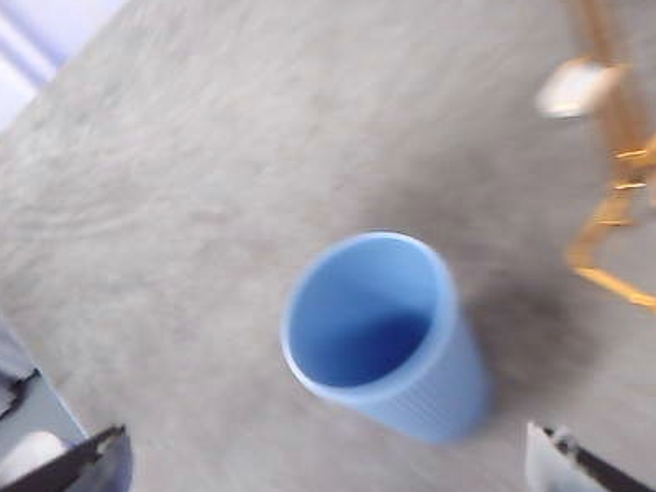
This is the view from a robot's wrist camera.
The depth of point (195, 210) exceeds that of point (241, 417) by 4.8in.
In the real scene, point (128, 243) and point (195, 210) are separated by 2.5in, point to point.
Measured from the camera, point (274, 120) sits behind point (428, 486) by 8.3in.
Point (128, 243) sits 23.3in from the camera.
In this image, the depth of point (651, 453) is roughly 13.4in.
